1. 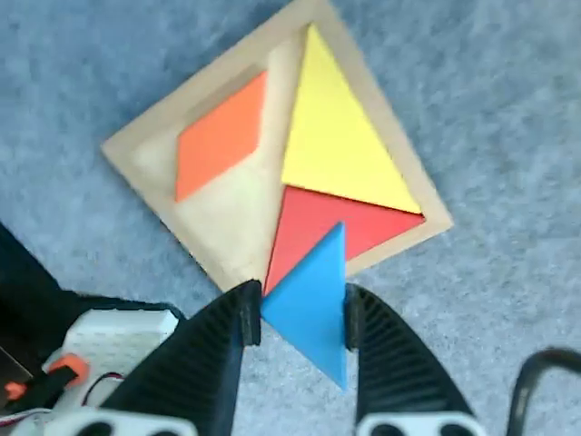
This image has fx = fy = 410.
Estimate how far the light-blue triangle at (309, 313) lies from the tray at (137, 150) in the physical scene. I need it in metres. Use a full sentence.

The estimated distance from the light-blue triangle at (309, 313) to the tray at (137, 150) is 0.130 m.

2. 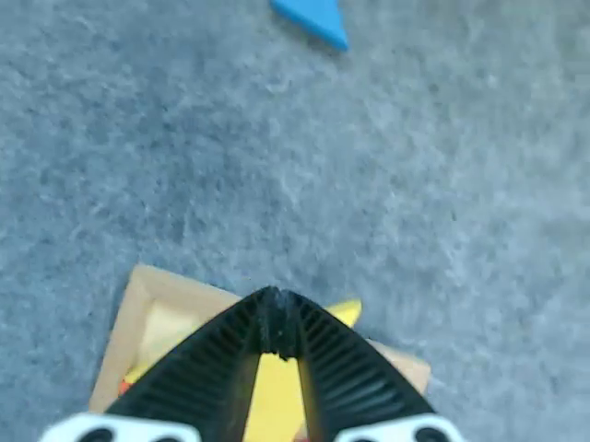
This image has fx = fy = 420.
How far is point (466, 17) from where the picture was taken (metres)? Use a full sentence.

Point (466, 17) is at a depth of 0.175 m.

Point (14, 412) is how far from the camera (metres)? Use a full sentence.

The depth of point (14, 412) is 0.183 m.

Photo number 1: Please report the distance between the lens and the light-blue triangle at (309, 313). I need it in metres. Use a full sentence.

As far as I can tell, the light-blue triangle at (309, 313) is 0.119 m from the camera.

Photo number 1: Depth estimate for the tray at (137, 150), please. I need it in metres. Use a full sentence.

The tray at (137, 150) appears at a camera distance of 0.203 m.

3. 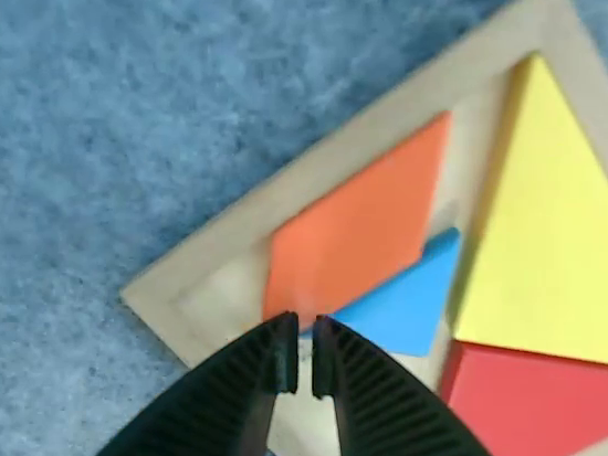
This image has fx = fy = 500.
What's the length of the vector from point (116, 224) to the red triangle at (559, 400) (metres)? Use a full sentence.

distance from point (116, 224) to the red triangle at (559, 400) is roughly 0.139 m

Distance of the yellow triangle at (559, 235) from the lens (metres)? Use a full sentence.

From the lens, the yellow triangle at (559, 235) is about 0.132 m away.

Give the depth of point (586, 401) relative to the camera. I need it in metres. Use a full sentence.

The picture puts point (586, 401) at a depth of 0.153 m.

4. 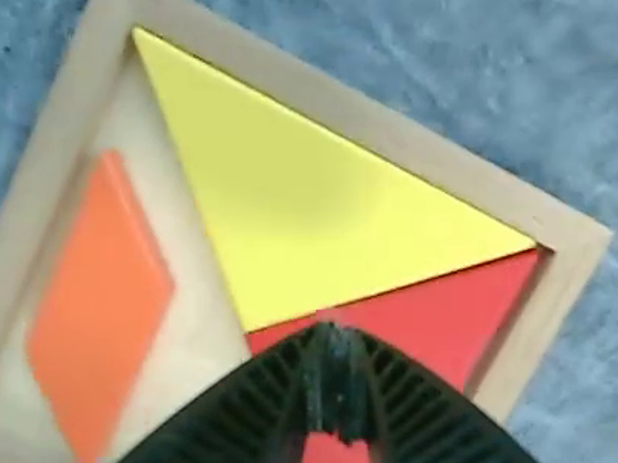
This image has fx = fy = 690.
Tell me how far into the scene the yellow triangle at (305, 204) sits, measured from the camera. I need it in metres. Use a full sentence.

The distance between the lens and the yellow triangle at (305, 204) is 0.163 m.

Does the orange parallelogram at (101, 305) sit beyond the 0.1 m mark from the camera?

Yes.

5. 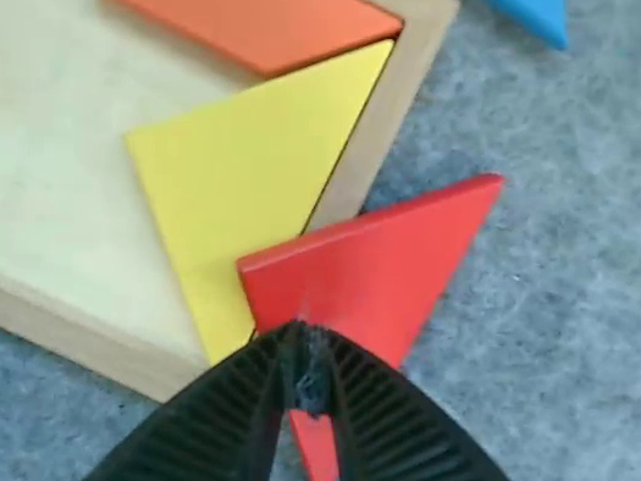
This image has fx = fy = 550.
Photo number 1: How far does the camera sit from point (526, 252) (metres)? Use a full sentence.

The z-distance from the camera to point (526, 252) is 0.230 m.

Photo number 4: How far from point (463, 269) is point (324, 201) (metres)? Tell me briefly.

Straight-line distance, point (324, 201) to point (463, 269): 0.037 m.

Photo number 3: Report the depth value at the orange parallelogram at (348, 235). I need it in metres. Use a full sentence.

The camera sees the orange parallelogram at (348, 235) at a depth of 0.133 m.

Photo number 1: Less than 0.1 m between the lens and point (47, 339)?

No.

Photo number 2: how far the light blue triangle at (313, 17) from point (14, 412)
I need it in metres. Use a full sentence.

In the real scene, the light blue triangle at (313, 17) and point (14, 412) are separated by 0.212 m, point to point.

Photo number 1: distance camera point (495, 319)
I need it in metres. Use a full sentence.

Looking through the camera, point (495, 319) is about 0.251 m away.

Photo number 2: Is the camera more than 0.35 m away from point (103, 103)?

No.

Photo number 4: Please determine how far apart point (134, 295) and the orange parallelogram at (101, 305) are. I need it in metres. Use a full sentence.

Going straight from point (134, 295) to the orange parallelogram at (101, 305) covers 0.008 m.

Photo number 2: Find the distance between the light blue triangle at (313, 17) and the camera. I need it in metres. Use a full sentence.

The z-distance from the camera to the light blue triangle at (313, 17) is 0.171 m.

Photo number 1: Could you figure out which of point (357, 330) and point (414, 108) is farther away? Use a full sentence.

Depth comparison of point (357, 330) and point (414, 108): the farther is point (414, 108).

